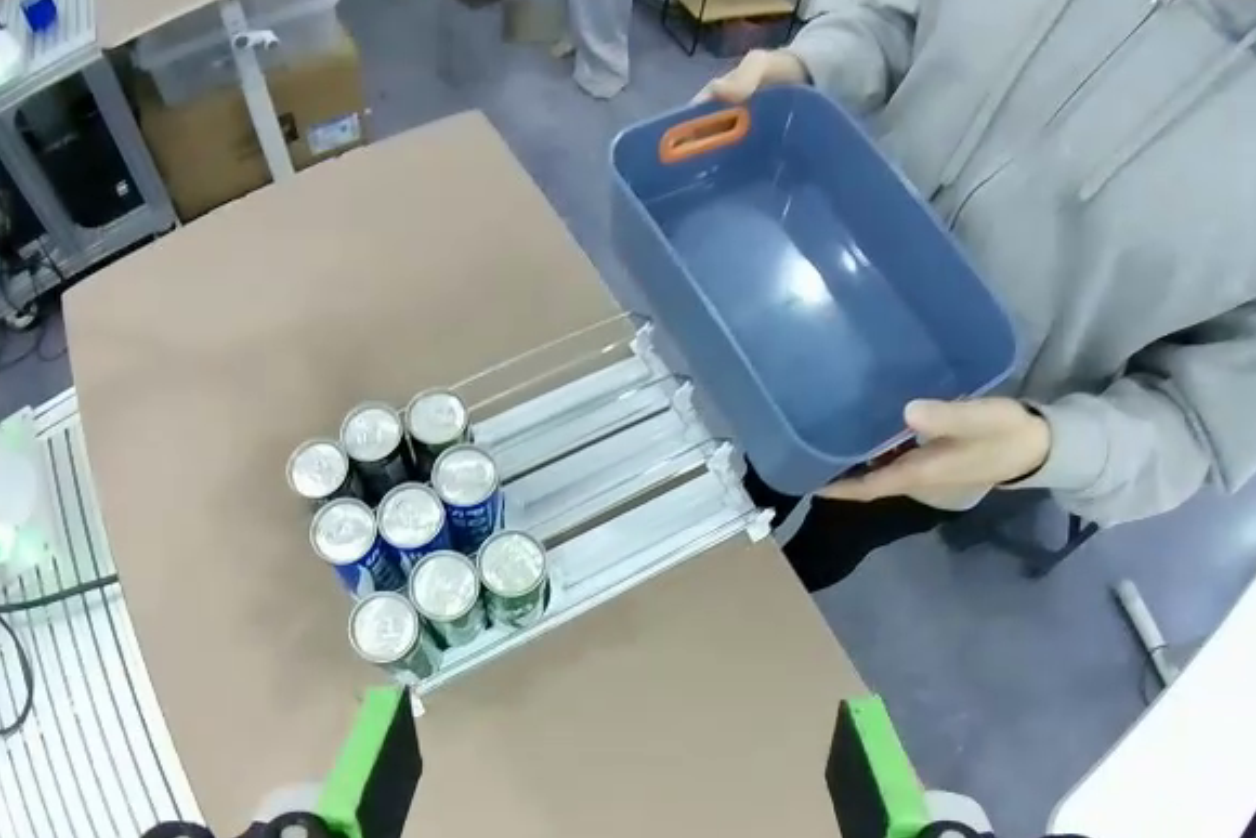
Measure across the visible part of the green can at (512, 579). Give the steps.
True size: about 4.9 cm
Edges: (481, 583), (548, 575)
Size in the image = sqrt((548 - 481)^2 + (583 - 575)^2) = 67 px
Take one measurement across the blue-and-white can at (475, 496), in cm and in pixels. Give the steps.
True size: about 4.6 cm
Edges: (444, 506), (502, 488)
Size in the image = sqrt((502 - 444)^2 + (506 - 488)^2) = 61 px
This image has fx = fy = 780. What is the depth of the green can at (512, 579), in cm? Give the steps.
Distance = focal length * true size / size in the image = 780 * 4.9 / 67 = 57.0 cm
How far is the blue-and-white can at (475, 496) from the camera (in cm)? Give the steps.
Distance = focal length * true size / size in the image = 780 * 4.6 / 61 = 58.8 cm
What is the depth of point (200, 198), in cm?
179.9
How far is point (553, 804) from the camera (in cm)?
63.4
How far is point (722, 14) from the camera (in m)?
2.102
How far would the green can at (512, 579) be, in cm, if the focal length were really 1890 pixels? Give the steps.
Distance = focal length * true size / size in the image = 1890 * 4.9 / 67 = 138.2 cm
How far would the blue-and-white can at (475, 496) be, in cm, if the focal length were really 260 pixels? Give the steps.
Distance = focal length * true size / size in the image = 260 * 4.6 / 61 = 19.6 cm
